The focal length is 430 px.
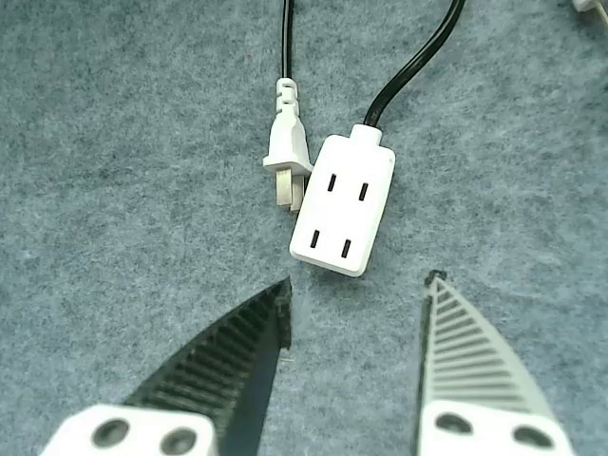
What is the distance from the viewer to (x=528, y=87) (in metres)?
0.16

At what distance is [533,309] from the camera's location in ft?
0.53

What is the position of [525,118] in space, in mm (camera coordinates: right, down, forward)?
(84, -41, 162)

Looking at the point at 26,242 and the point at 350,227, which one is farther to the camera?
the point at 26,242

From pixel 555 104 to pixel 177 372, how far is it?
0.16m

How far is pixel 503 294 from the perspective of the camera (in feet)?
0.54

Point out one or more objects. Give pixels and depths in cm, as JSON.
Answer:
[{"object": "four-slot socket block", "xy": [342, 203], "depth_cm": 15.6}]

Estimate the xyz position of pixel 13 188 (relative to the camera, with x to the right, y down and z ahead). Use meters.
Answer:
(-0.140, -0.019, 0.208)

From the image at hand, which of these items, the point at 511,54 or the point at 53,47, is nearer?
the point at 511,54

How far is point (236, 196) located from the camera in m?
0.18

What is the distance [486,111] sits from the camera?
0.16 m

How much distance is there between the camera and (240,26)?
18.5 centimetres

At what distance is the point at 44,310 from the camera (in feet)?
0.67

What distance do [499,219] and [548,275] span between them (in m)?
0.03

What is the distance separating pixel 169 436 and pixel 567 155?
6.33 inches

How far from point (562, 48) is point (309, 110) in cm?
9.8

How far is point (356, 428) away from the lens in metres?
0.17

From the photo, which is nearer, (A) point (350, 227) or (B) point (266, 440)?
(A) point (350, 227)
